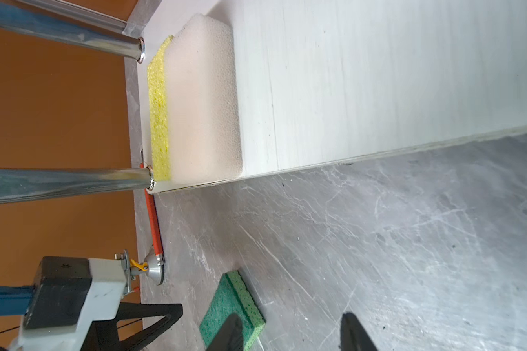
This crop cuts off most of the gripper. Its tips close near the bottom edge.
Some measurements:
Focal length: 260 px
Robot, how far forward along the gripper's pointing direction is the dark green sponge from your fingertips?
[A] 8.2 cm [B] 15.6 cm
B

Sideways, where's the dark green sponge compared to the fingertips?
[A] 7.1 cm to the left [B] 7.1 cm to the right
A

